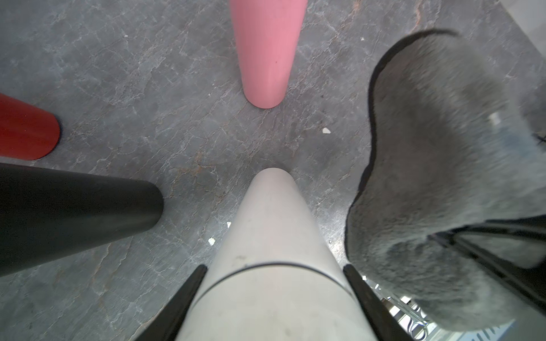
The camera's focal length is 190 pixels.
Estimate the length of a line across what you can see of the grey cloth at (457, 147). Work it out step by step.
Actual size ≈ 14.1 cm
Endpoints: (429, 316), (474, 51)
Apparent size = √((474 − 429)² + (316 − 51)²) = 269 px
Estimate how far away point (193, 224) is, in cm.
25.3
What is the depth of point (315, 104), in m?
0.290
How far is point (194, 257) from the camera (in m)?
0.248
